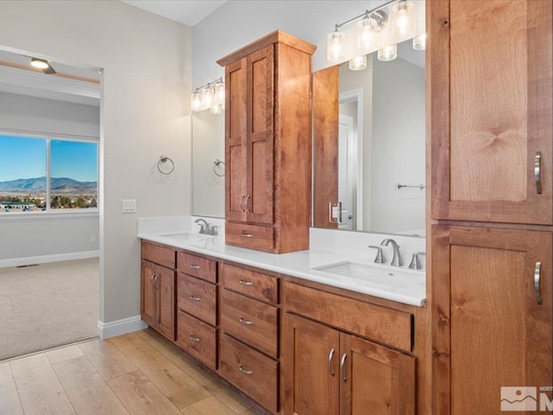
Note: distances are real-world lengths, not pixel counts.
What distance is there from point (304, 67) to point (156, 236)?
76.9 inches

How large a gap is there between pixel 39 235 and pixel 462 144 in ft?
22.8

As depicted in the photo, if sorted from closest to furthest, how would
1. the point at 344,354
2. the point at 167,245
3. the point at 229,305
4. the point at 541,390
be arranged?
the point at 541,390 < the point at 344,354 < the point at 229,305 < the point at 167,245

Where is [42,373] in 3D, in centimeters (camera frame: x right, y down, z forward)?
(-165, 118, 250)

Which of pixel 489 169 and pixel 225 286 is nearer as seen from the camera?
pixel 489 169

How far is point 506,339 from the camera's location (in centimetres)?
102

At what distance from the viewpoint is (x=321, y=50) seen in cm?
229

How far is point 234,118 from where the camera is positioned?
8.29 feet

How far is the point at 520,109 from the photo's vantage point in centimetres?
99

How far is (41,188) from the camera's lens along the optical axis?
20.9 ft

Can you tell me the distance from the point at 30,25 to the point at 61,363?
2.59 meters

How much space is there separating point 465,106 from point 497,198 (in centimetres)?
32

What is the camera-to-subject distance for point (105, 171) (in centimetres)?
308

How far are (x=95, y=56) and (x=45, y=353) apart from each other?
2501mm

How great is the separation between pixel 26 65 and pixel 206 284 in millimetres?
4703

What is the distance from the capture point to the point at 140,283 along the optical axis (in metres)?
3.30

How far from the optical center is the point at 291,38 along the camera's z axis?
2201 millimetres

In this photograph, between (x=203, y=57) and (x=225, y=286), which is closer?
(x=225, y=286)

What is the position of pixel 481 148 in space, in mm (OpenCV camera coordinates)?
(655, -188, 1074)

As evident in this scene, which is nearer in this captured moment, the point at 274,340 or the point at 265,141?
the point at 274,340

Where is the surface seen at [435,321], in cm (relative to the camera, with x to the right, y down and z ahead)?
(55, 40, 117)

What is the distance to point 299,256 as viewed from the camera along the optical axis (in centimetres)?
210

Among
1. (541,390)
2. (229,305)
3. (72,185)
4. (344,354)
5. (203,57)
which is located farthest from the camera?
(72,185)
